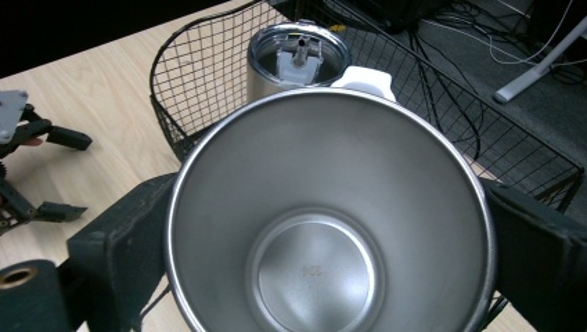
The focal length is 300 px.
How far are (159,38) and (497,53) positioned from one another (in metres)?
1.898

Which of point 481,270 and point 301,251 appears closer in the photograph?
point 481,270

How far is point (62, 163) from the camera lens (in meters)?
0.365

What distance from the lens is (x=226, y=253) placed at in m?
0.096

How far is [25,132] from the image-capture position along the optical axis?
31.8cm

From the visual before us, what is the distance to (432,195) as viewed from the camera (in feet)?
0.294

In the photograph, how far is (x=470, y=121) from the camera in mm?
1383

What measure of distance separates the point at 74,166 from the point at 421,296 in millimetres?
414

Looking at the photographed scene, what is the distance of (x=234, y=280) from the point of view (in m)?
0.097

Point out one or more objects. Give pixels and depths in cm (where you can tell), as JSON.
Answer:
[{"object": "tumbler", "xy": [298, 51], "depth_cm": 23.3}, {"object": "white handle", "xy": [363, 78]}]

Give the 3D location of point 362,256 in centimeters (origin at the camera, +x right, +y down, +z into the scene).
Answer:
(2.5, 3.3, 10.7)

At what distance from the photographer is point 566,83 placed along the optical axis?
165.4 cm

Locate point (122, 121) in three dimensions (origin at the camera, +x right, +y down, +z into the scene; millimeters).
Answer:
(-232, -61, 408)

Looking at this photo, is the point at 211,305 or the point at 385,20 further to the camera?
the point at 385,20

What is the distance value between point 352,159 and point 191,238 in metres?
0.056

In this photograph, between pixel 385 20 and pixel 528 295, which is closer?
pixel 528 295

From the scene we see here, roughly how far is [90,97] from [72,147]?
0.318 ft

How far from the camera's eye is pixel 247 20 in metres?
0.568
